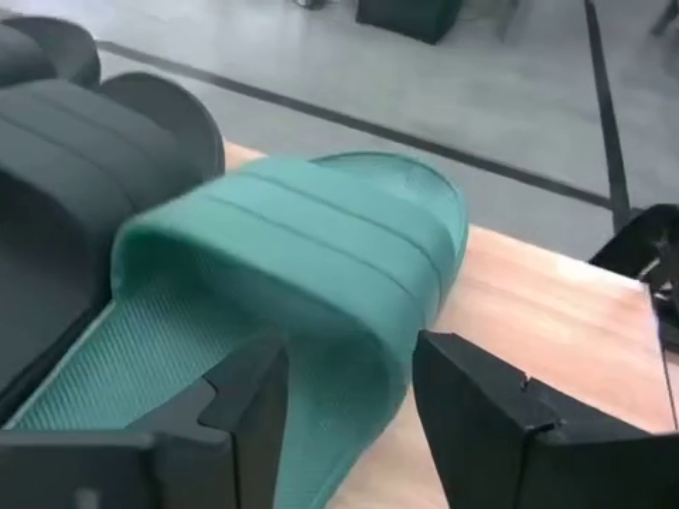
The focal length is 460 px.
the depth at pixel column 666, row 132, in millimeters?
2262 millimeters
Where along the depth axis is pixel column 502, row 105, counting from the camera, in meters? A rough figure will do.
2.17 meters
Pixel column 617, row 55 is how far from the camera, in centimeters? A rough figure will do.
274 centimeters
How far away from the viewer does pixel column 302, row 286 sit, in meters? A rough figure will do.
0.13 meters
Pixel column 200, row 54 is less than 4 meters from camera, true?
Yes
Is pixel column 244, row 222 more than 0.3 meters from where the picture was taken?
No
